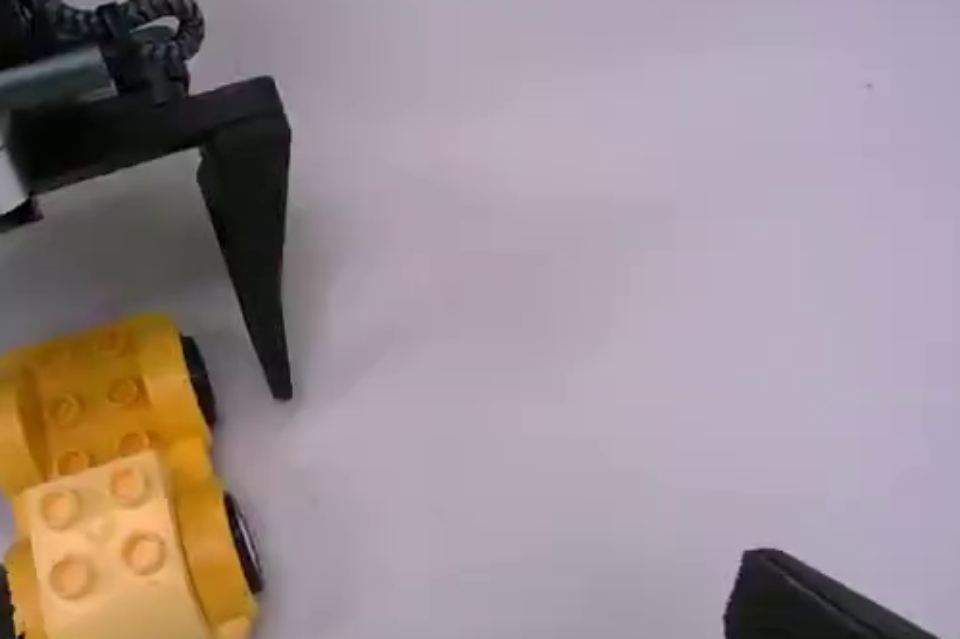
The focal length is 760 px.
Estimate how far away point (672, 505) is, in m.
0.217
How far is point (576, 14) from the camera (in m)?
0.302
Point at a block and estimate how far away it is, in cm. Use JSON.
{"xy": [108, 589], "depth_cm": 16.6}
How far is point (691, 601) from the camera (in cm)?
20.5
